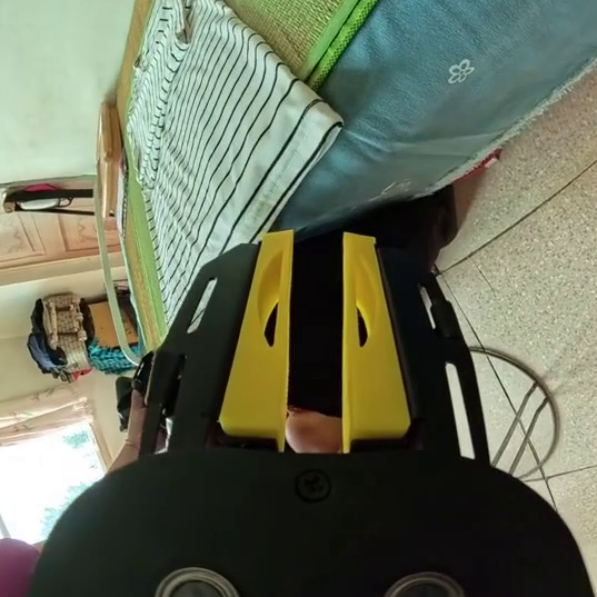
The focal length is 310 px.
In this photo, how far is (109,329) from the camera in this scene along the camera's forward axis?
104.29 inches

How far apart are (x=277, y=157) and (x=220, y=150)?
0.123 meters

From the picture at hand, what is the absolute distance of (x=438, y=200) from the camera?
1.895 feet

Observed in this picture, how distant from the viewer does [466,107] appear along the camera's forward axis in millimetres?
233

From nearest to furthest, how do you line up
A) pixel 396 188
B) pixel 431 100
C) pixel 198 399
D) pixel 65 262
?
1. pixel 198 399
2. pixel 431 100
3. pixel 396 188
4. pixel 65 262

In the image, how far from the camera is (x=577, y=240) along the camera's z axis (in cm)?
47.9

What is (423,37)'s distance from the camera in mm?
153

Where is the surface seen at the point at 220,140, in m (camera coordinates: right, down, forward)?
(-0.096, -0.186, 0.335)

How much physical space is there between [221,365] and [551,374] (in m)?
0.822

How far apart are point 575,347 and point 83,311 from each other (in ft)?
10.774

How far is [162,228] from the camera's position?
25.58 inches

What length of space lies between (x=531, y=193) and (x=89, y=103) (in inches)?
65.78

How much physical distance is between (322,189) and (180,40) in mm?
403

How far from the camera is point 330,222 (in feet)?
1.358

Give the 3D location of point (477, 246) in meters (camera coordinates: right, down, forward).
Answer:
(0.431, -0.113, 0.666)

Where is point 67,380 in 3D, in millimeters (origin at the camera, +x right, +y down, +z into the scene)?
(-2232, 886, 2537)

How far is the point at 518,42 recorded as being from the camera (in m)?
0.154

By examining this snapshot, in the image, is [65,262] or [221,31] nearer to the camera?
[221,31]

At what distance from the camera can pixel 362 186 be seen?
0.321 m

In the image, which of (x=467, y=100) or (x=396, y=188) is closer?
(x=467, y=100)

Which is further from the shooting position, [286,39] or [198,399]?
[286,39]

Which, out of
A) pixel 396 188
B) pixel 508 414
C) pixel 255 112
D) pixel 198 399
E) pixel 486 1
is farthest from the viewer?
pixel 508 414

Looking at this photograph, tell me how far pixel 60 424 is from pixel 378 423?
3.799m
